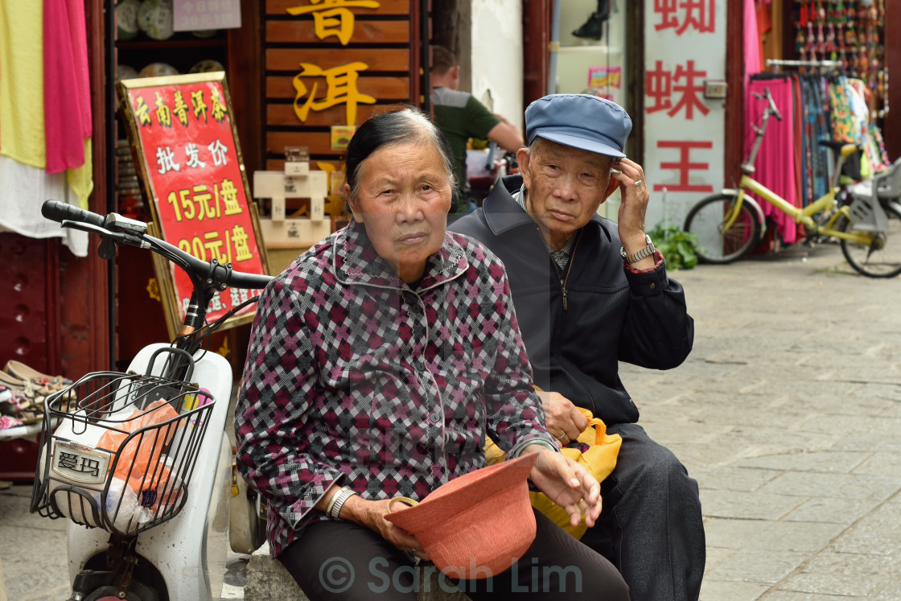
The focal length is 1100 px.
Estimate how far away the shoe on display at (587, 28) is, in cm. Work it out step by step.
Opposite edges: (594, 12), (585, 38)
True size: about 26.8 cm
Apparent size = sqrt((594 - 585)^2 + (38 - 12)^2) = 28 px
Depth = focal length * true size / apparent size = 1100 * 26.8 / 28 = 1052.9 cm
